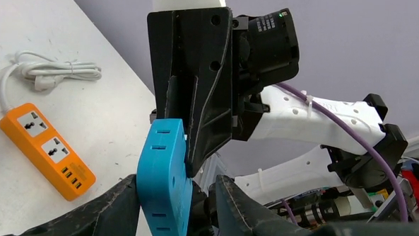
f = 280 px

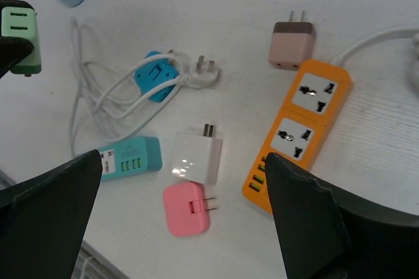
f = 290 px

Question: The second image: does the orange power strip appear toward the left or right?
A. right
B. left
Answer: A

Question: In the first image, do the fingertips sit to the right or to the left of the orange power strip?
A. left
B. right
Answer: B

